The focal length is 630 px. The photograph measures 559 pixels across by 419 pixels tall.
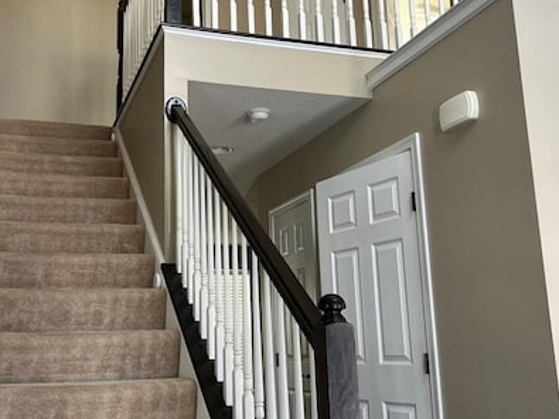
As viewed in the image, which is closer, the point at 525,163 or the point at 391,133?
the point at 525,163

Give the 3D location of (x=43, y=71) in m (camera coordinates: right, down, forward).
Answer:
(-2.30, -1.35, 5.90)

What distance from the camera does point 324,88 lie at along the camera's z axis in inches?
133

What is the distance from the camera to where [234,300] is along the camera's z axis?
220 cm

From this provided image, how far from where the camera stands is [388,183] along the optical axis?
3110 millimetres

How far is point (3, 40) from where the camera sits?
5765 mm

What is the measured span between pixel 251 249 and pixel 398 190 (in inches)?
47.2

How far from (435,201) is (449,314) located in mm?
493

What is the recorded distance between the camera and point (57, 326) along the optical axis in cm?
267

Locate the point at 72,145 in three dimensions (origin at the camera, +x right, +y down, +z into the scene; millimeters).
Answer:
(-1529, -477, 4503)

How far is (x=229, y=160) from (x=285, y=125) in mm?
801

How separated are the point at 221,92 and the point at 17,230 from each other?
130cm

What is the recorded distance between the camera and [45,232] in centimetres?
325

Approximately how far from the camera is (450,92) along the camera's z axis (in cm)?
278

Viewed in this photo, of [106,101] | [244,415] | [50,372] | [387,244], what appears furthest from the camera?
[106,101]

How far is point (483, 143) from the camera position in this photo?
2569 mm

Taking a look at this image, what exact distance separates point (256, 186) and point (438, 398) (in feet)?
9.30

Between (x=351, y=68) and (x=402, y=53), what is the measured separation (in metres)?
0.39

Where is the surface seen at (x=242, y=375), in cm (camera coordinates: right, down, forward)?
(-12, 55, 208)

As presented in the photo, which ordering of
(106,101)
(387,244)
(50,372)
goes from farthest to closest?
(106,101) → (387,244) → (50,372)

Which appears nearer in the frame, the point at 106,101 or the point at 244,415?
the point at 244,415

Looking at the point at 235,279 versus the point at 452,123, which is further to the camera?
the point at 452,123

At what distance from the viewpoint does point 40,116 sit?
19.1ft
